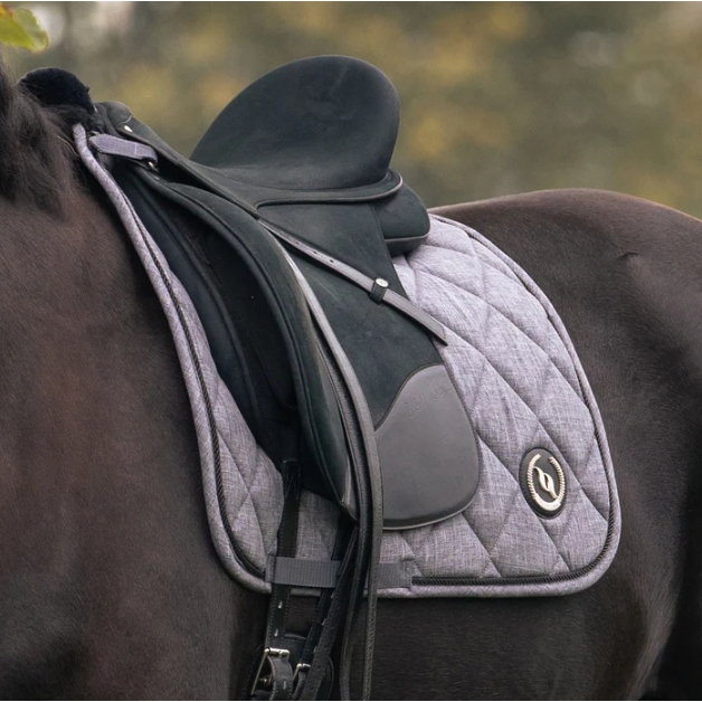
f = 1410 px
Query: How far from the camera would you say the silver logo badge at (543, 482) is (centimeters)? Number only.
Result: 172.6
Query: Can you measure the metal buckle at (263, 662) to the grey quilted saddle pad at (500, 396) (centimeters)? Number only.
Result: 43.9
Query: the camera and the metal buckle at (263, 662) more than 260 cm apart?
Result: No
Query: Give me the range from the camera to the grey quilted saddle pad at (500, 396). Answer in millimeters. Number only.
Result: 1727
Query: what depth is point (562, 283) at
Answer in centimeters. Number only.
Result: 194.0
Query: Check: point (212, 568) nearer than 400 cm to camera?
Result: Yes
